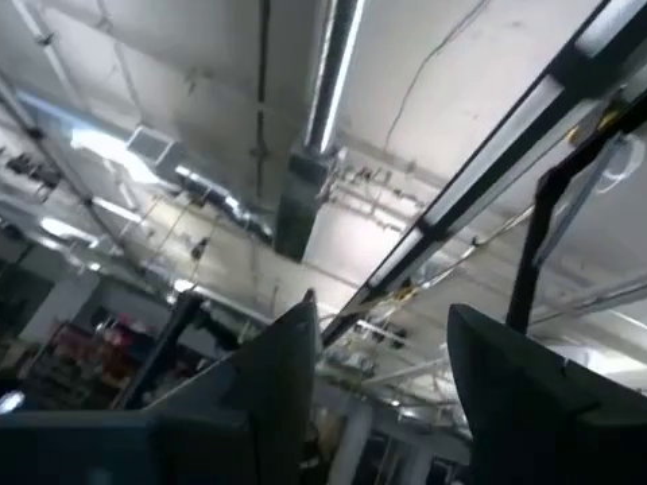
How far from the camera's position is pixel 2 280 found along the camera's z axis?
11.860ft

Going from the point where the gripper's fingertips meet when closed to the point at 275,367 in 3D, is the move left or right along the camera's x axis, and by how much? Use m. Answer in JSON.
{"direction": "left", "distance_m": 0.023}

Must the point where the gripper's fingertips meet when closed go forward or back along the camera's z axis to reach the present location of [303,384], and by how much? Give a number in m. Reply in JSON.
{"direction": "back", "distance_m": 0.023}

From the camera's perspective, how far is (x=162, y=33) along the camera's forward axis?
5.220ft

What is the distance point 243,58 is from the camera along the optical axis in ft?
5.112

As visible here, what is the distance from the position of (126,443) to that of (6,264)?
14.633ft

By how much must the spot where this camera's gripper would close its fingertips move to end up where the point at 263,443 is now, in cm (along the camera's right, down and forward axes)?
(-2.3, 0.8, -4.8)

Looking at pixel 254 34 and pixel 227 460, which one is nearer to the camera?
pixel 227 460

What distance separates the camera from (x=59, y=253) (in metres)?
3.905

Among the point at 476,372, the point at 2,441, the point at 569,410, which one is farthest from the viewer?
the point at 476,372

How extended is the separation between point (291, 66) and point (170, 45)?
1.584 feet

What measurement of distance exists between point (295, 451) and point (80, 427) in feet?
0.175

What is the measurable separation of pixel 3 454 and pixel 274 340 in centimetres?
4.9

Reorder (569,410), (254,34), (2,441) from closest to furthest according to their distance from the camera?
(2,441), (569,410), (254,34)

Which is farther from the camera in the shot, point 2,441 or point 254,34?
point 254,34

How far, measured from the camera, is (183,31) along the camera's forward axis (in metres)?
1.549

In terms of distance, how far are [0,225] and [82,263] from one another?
27.40 inches

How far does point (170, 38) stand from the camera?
5.236 ft

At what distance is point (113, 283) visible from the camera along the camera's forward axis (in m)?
3.905

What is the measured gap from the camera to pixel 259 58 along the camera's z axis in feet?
5.021

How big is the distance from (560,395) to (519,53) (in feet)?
4.310

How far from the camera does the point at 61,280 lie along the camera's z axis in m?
3.797

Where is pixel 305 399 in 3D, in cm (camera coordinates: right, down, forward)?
(-0.4, 3.2, 8.8)

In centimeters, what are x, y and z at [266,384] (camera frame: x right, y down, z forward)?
(-0.9, 2.2, 6.6)

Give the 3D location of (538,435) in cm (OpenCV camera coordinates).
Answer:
(3.3, 2.9, 6.4)

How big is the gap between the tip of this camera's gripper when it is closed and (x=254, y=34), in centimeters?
153.6

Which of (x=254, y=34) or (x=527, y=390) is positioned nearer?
(x=527, y=390)
